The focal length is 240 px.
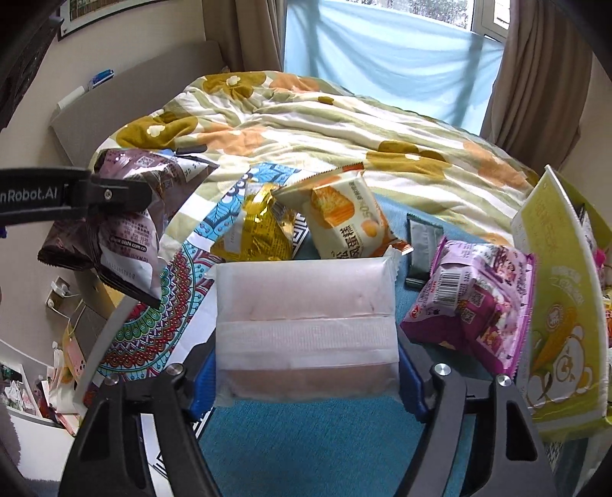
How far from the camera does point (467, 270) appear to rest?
14.1cm

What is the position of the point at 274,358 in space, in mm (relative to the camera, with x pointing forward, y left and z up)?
(80, 12, -36)

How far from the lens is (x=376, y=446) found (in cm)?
13.2

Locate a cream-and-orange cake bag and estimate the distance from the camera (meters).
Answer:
(344, 222), 0.185 meters

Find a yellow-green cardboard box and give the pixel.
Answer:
(559, 306)

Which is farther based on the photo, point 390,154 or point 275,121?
point 275,121

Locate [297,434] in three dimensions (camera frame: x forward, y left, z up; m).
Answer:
(0.141, 0.008, -0.132)

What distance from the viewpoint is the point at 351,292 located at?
91mm

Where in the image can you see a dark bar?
[421, 245]

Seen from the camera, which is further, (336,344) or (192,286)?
(192,286)

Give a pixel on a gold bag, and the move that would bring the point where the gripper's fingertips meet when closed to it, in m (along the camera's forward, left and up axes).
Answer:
(256, 233), offset (0.072, 0.045, 0.059)

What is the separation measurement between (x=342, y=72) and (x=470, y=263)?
1.367 meters

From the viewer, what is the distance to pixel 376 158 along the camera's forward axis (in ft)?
1.990

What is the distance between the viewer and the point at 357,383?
8.0cm

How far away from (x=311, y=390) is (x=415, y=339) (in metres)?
0.130

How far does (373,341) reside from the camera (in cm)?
8.3

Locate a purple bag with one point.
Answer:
(474, 302)

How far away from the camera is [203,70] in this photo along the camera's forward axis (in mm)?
858

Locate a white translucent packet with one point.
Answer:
(306, 325)

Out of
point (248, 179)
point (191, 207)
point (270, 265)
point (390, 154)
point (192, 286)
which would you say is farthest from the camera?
point (390, 154)

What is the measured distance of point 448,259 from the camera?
0.159 m

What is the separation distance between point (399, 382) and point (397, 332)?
22mm

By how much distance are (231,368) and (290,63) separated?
155.6 cm
